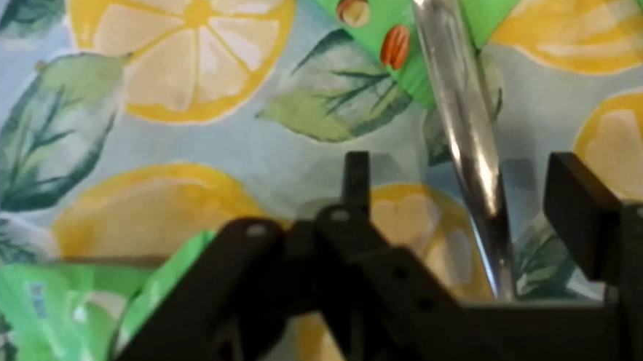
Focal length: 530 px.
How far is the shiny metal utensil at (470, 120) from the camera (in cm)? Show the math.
Physical size ≈ 1.6 cm
Opposite edges: (443, 128), (490, 116)
Size in pixels = √((490 − 443)² + (128 − 116)²) = 49 px
Distance from the camera = focal length × physical size / size in pixels = 530 × 1.6 / 49 = 17.3 cm
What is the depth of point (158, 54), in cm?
17.9
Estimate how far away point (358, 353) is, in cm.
10.4
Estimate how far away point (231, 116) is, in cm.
17.9
